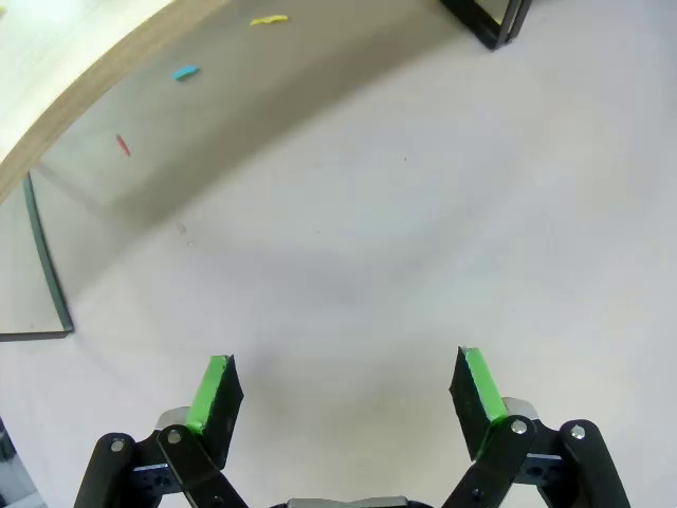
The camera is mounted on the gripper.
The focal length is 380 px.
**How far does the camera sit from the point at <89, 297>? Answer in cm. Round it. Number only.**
26

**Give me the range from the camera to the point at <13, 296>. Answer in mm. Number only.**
270

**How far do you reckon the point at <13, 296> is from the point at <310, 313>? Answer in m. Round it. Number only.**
0.29

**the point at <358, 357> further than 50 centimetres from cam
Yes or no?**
No

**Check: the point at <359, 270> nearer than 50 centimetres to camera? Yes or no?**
Yes

